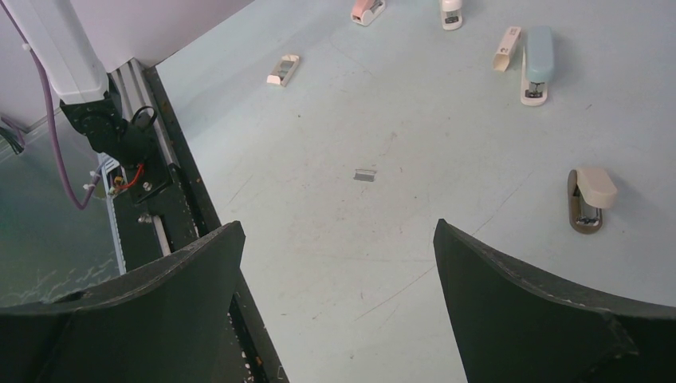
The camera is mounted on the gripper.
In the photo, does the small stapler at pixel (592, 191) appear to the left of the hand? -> no
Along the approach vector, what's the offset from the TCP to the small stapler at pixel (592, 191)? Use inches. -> roughly 4.5 in
